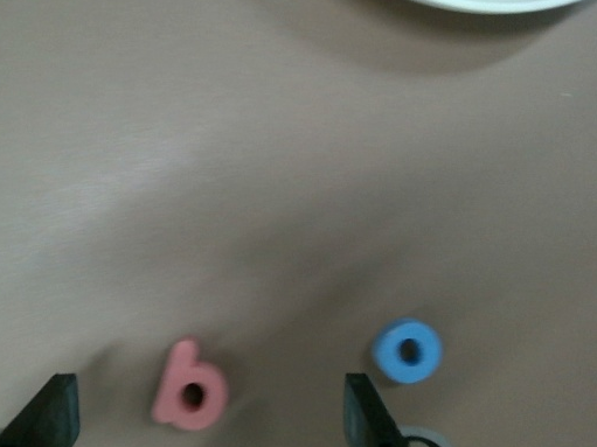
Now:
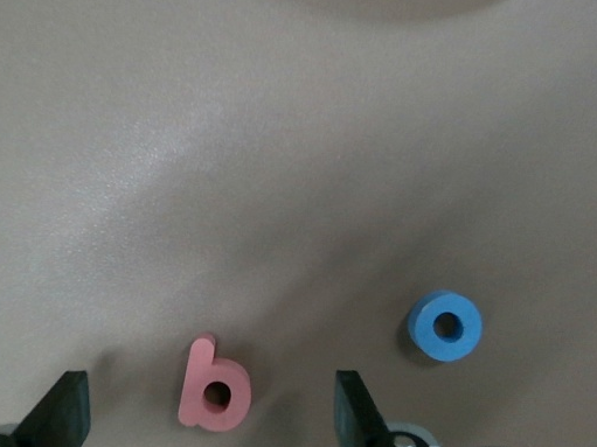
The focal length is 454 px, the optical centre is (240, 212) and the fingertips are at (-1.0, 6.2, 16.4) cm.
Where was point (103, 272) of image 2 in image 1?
[97, 268]
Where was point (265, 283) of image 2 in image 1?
[250, 295]
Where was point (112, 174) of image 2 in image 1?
[116, 177]
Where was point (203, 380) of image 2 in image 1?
[182, 380]
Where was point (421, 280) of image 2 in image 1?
[389, 307]
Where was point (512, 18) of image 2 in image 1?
[494, 82]
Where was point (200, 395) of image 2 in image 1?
[177, 393]
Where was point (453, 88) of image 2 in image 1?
[437, 136]
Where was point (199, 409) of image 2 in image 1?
[174, 407]
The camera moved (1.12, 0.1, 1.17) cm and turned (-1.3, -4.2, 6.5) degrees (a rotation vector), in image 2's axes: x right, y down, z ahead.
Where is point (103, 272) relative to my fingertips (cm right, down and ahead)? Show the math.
In image 1: (97, 268)
Lens distortion: small
Corrected for the turn = (97, 268) rotated by (1.3, 4.2, -6.5) degrees = (140, 270)
Shift in x = 140 − 103 = 37 px
Pixels from centre = 140 − 240 = -100 px
Depth = (focal length × move right − pixels from centre × move ahead) / shift = (454 × 1.12 − (-100) × 1.17) / 37 = (508.48 − (-117)) / 37 = 625.48 / 37 = 16.9 cm
Right of the camera = (x − centre x) × depth / focal length = (103 − 240) × 16.9 / 454 = -5.1 cm
Down from the camera = (y − centre y) × depth / focal length = (272 − 212) × 16.9 / 454 = 2.2 cm
From the fingertips = (right, down, depth) − fingertips = (-5.1, 2.2, 16.9) − (-1.0, 6.2, 16.4) = (-4.1, -4.0, 0.5) cm
Would closing now pinch that exact spot? no
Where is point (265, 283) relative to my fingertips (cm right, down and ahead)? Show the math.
In image 1: (250, 295)
Lens distortion: small
Corrected for the turn = (250, 295) rotated by (1.3, 4.2, -6.5) degrees = (292, 281)
Shift in x = 292 − 265 = 27 px
Pixels from centre = 292 − 240 = 52 px
Depth = (focal length × move right − pixels from centre × move ahead) / shift = (454 × 1.12 − 52 × 1.17) / 27 = (508.48 − 60.84) / 27 = 447.64 / 27 = 16.6 cm
Right of the camera = (x − centre x) × depth / focal length = (265 − 240) × 16.6 / 454 = 0.9 cm
Down from the camera = (y − centre y) × depth / focal length = (283 − 212) × 16.6 / 454 = 2.6 cm
From the fingertips = (right, down, depth) − fingertips = (0.9, 2.6, 16.6) − (-1.0, 6.2, 16.4) = (1.9, -3.6, 0.2) cm
Would closing now pinch that exact spot? no
